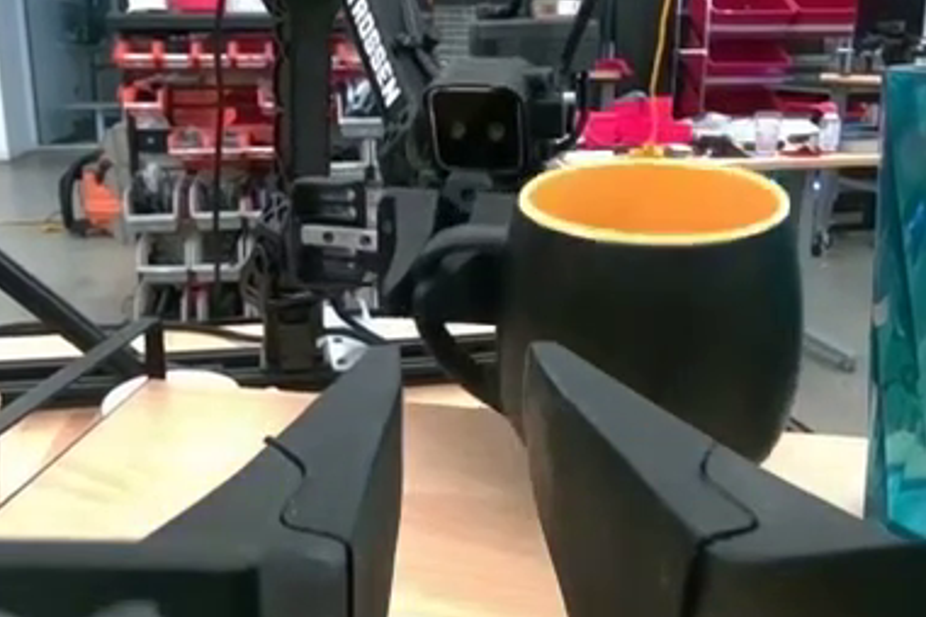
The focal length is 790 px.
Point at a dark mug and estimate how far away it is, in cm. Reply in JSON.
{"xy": [642, 251], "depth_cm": 22.2}
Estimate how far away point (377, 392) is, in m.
0.087
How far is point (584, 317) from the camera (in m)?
0.230
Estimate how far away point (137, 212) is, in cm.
224.0
